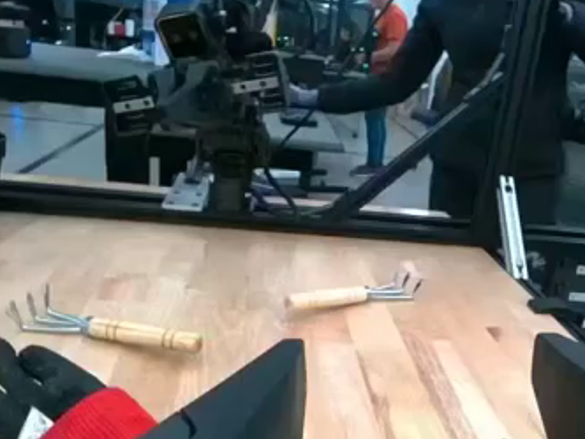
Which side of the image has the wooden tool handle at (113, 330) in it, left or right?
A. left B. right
A
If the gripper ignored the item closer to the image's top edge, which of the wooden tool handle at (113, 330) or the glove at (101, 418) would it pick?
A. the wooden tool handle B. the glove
B
